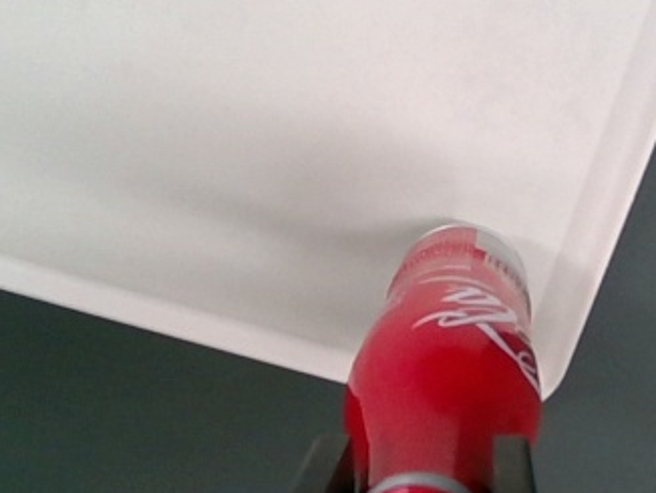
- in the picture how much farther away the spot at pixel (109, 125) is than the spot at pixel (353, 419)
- 15.4 cm.
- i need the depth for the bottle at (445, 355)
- 16.9 cm.
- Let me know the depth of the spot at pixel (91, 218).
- 34.0 cm.
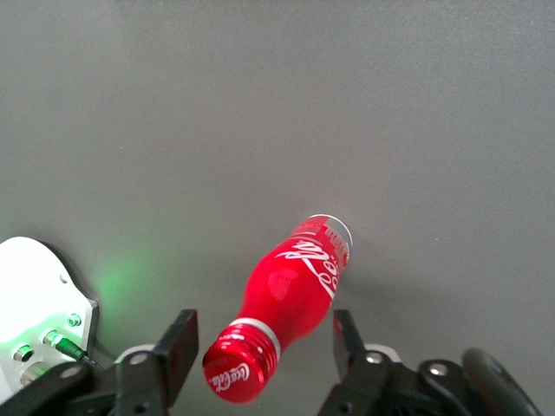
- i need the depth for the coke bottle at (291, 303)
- 16.2 cm.
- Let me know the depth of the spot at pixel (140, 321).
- 37.8 cm.
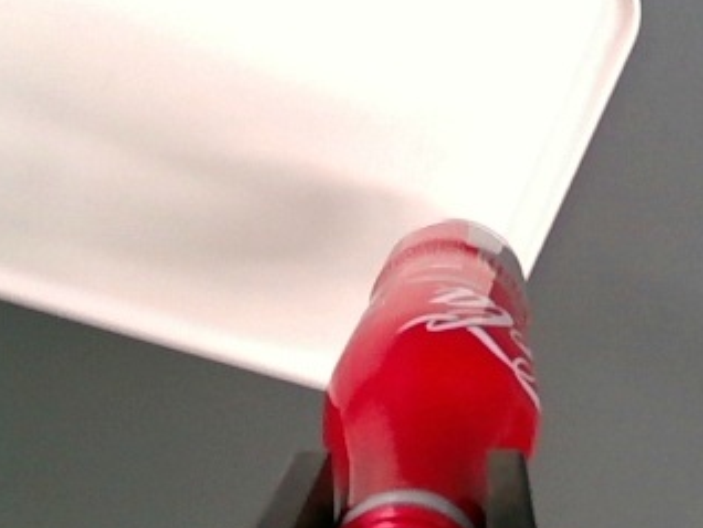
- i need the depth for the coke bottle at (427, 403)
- 16.3 cm.
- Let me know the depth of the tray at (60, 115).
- 42.1 cm.
